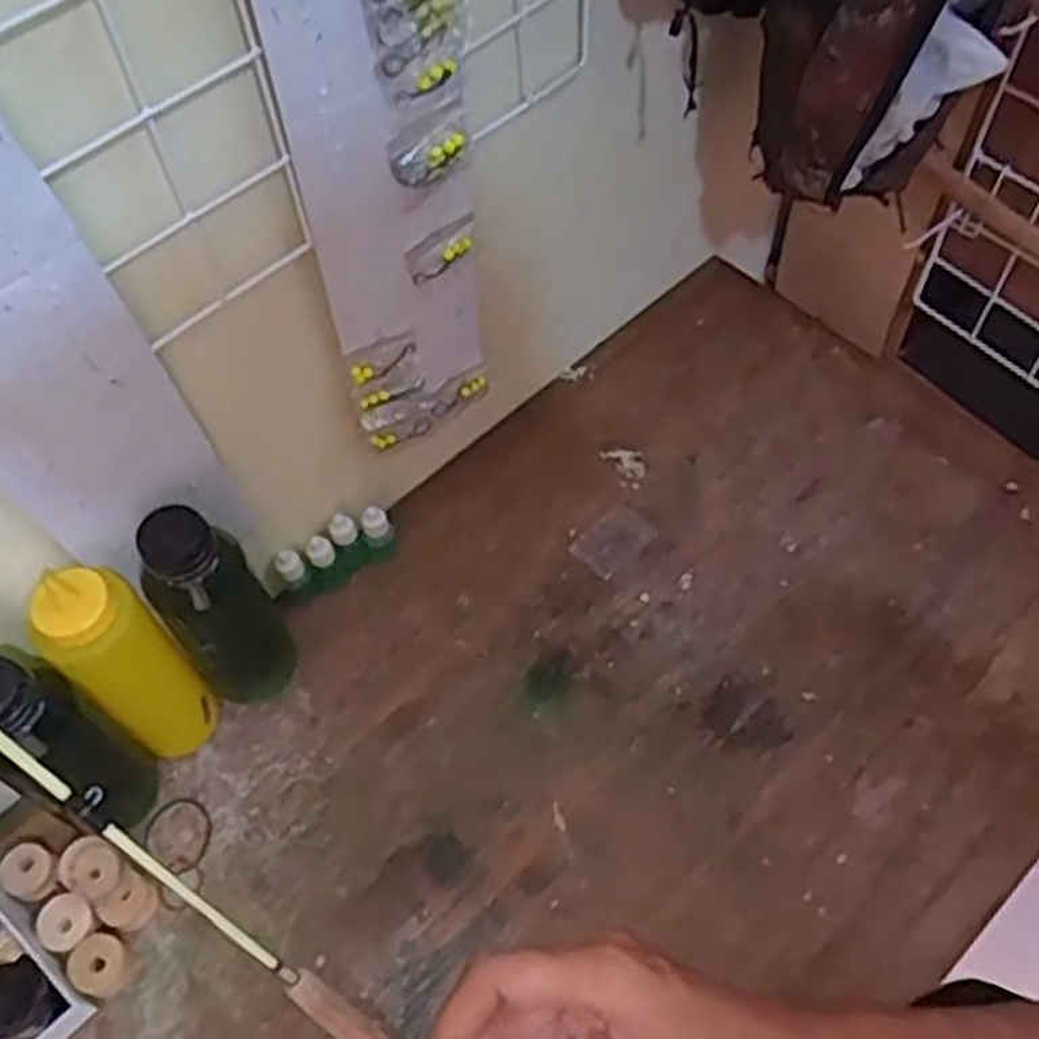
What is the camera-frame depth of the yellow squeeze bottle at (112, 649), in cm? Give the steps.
Opposite edges: (40, 579), (214, 731)
Actual size across the line of sight ≈ 14.5 cm
Apparent size = sqrt((214 - 40)^2 + (731 - 579)^2) = 231 px
Focal length ≈ 1030 px
Distance from the camera = focal length * actual size / apparent size = 1030 * 14.5 / 231 = 64.7 cm
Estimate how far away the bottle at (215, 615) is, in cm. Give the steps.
Opposite edges: (153, 510), (274, 694)
Actual size across the line of sight ≈ 14.2 cm
Apparent size = sqrt((274 - 153)^2 + (694 - 510)^2) = 220 px
Distance from the camera = focal length * actual size / apparent size = 1030 * 14.2 / 220 = 66.5 cm
